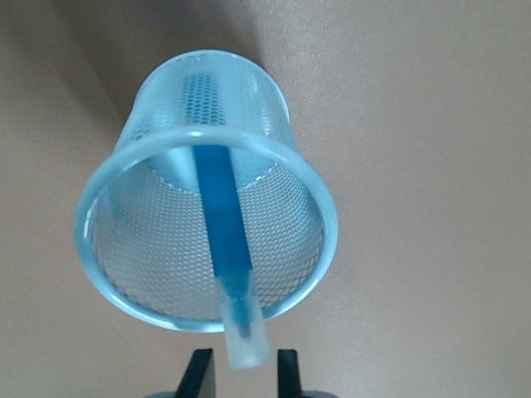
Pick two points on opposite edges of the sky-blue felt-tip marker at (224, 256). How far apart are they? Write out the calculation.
True size ≈ 1.4 cm
Edges: (211, 259), (249, 251)
Apparent size = √((249 - 211)² + (259 - 251)²) = 39 px
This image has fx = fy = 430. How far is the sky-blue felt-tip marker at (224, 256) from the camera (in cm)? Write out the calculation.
Depth = focal length × true size / apparent size = 430 × 1.4 / 39 = 15.4 cm
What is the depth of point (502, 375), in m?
0.407
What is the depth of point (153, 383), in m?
0.343
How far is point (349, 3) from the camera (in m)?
0.190
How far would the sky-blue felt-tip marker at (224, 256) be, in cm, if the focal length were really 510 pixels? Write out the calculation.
Depth = focal length × true size / apparent size = 510 × 1.4 / 39 = 18.3 cm
